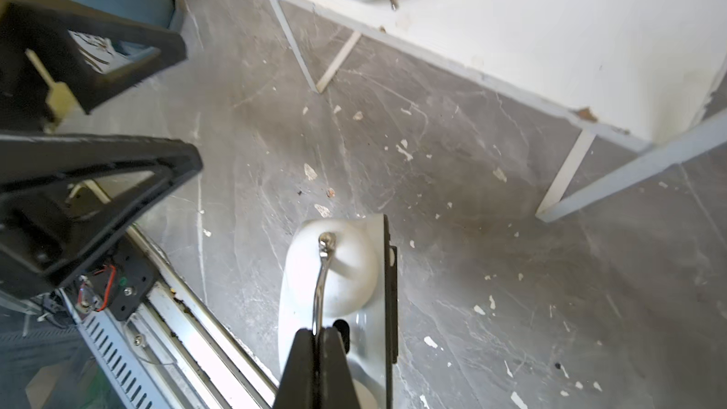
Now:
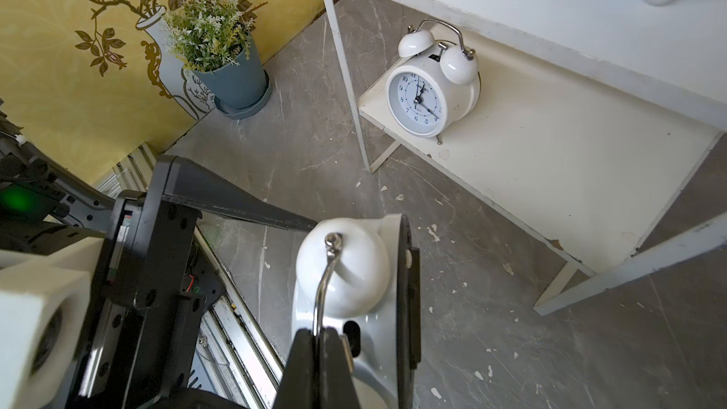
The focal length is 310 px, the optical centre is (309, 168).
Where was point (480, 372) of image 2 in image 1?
[480, 306]
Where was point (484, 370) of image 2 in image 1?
[485, 303]
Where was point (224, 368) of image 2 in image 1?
[171, 367]
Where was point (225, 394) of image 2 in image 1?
[177, 398]
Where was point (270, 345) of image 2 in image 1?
[223, 328]
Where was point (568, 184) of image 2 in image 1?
[591, 24]
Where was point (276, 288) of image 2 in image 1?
[221, 258]
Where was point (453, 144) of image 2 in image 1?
[414, 5]
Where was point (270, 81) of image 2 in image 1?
[178, 4]
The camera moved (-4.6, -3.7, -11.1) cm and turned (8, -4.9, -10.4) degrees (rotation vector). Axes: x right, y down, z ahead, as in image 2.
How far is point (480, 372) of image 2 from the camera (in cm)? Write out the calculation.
In image 1: (480, 306)
Lens distortion: small, but non-square pixels can throw off triangulation
Depth by eye: about 36.8 cm
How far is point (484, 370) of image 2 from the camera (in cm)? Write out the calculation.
In image 1: (485, 303)
Lens distortion: small, but non-square pixels can throw off triangulation
Depth by eye: about 36.8 cm
